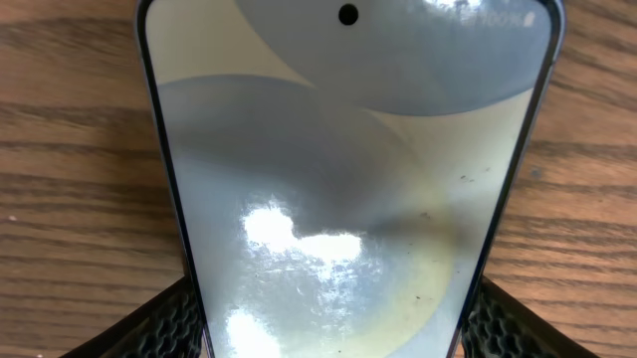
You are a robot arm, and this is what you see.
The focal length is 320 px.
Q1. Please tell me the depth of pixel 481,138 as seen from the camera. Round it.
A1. 7 cm

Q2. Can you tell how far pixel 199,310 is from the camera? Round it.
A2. 9 cm

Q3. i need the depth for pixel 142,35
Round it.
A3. 6 cm

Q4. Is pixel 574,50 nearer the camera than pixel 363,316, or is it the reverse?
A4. pixel 574,50

